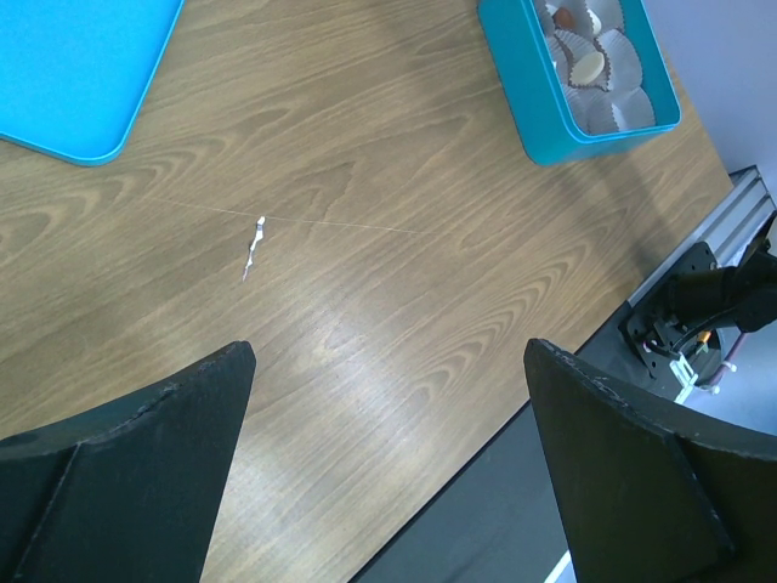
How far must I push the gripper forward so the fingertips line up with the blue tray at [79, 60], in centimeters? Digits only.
22.2
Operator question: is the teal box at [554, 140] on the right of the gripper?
yep
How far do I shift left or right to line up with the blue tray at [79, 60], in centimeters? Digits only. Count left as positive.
19.5
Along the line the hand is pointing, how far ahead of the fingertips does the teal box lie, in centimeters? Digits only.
30.4
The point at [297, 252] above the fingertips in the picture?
yep
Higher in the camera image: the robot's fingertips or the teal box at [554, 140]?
the teal box at [554, 140]
